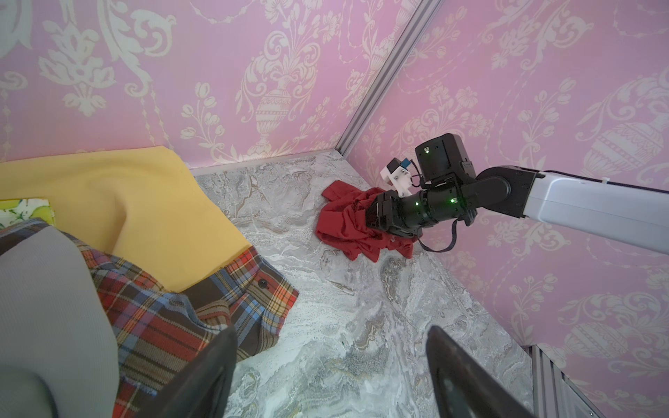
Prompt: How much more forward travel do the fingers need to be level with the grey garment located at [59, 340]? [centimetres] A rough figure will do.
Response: 3

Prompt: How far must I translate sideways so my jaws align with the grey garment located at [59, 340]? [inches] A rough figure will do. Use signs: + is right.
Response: -6

